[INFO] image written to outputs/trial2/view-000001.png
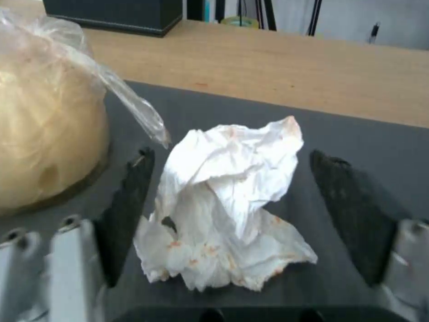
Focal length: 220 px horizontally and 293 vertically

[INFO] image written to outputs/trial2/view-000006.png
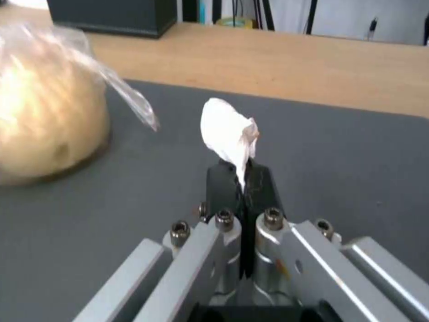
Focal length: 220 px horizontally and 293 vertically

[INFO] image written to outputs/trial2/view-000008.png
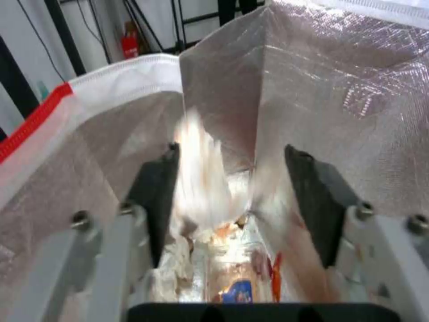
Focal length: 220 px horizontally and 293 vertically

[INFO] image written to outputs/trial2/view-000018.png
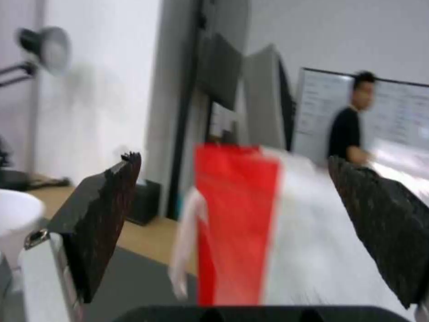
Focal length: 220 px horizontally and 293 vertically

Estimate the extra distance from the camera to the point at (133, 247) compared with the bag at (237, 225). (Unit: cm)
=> ~45.0cm.
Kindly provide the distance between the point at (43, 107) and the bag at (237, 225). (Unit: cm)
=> ~111.7cm.
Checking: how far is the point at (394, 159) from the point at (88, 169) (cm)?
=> ~101.6cm.
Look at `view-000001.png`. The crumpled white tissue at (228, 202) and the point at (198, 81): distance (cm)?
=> ~18.3cm.
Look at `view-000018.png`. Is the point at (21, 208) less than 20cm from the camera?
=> Nope.
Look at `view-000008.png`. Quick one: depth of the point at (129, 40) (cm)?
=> ~236.5cm.
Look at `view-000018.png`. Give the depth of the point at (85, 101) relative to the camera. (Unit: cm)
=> ~92.5cm.
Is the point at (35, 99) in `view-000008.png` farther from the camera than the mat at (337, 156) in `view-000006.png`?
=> Yep.
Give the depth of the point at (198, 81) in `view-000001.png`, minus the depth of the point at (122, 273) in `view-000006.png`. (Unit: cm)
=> 20.1cm.
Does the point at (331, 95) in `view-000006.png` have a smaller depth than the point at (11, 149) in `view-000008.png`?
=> Nope.
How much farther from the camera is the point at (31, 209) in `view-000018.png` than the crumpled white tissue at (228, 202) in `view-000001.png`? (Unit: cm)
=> 39.9cm.
